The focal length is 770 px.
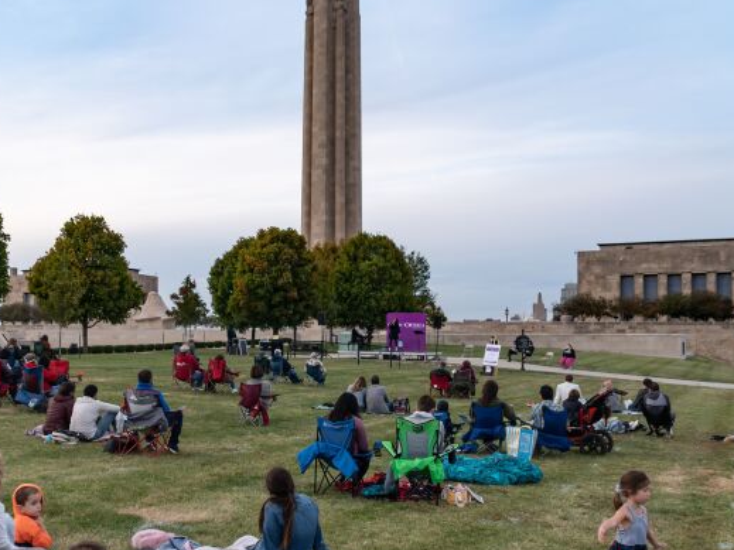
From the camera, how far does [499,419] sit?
1272 cm

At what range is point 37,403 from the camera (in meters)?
15.8

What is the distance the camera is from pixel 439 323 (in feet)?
209

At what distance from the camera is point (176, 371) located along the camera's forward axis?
72.0ft

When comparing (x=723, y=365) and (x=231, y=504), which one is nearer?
(x=231, y=504)

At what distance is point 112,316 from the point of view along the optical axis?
4699 centimetres

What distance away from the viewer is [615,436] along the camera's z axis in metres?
16.3

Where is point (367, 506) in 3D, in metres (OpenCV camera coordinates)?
(-0.01, 2.77, 9.14)

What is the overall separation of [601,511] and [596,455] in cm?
433

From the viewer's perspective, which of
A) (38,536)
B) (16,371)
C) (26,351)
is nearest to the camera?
(38,536)

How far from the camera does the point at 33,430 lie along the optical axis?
13.4 meters

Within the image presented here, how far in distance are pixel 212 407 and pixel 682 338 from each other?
54.1 m

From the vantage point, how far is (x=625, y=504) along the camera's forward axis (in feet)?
21.0

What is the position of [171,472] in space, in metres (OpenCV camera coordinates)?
(-2.79, 2.83, 10.74)

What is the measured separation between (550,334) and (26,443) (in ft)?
182

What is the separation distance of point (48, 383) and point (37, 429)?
3.91 meters

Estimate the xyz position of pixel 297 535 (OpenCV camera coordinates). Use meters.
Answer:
(-0.56, 2.11, 6.14)

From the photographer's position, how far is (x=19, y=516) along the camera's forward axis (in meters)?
5.78

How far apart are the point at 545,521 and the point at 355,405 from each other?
2.63m

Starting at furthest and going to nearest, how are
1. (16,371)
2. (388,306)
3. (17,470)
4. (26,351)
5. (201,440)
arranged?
(388,306) → (26,351) → (16,371) → (201,440) → (17,470)

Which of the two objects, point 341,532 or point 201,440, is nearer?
point 341,532

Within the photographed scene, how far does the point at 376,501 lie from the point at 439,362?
2569 centimetres

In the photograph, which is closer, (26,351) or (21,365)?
(21,365)
